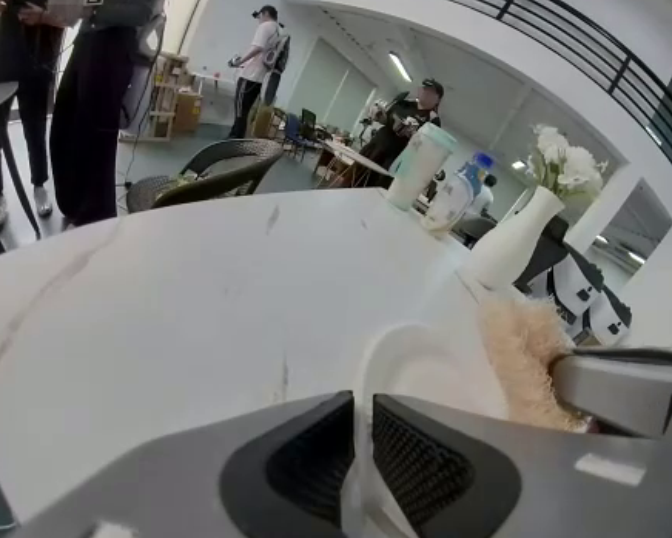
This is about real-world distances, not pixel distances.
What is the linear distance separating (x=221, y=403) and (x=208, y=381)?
0.040 feet

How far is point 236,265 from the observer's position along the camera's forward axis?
16.3 centimetres

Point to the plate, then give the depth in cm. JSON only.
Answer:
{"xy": [424, 359], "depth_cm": 16.6}

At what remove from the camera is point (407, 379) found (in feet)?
0.465

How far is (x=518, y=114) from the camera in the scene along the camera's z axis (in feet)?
9.053

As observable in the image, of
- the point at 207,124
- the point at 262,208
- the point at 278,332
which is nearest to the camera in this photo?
the point at 278,332

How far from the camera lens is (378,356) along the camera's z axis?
150mm

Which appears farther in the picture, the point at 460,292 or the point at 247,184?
the point at 247,184

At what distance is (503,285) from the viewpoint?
14.66 inches

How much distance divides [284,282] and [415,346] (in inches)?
4.45

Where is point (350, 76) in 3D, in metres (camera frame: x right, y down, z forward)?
(0.243, -4.386, 4.460)

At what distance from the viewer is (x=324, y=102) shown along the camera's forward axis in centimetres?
480.0

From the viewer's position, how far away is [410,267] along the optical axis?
0.958ft

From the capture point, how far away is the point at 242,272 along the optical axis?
16.2cm

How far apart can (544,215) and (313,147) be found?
494.1 centimetres

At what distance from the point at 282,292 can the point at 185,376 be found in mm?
85

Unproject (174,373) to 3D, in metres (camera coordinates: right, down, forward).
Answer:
(-0.076, 0.048, 0.092)

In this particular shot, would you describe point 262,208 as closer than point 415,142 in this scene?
Yes
